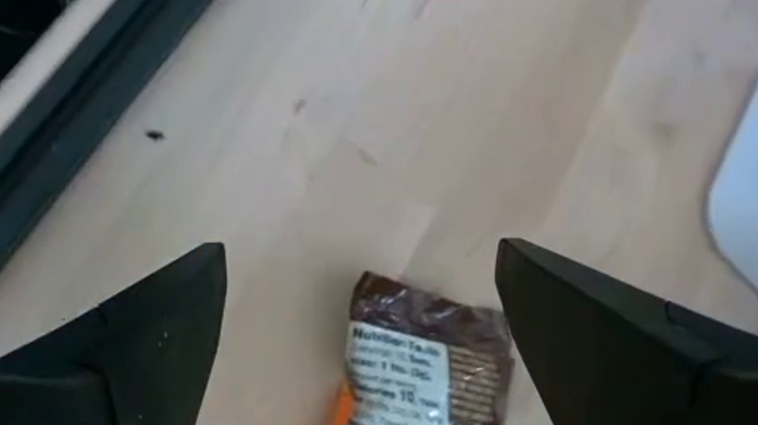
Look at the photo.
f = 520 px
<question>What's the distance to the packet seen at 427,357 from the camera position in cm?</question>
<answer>17.1 centimetres</answer>
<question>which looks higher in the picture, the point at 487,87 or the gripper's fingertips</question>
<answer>the point at 487,87</answer>
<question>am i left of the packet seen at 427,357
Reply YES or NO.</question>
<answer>YES</answer>
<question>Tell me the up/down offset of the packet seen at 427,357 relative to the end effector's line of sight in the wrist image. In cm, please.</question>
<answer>6.3 centimetres down</answer>
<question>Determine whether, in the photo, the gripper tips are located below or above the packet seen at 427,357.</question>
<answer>above</answer>
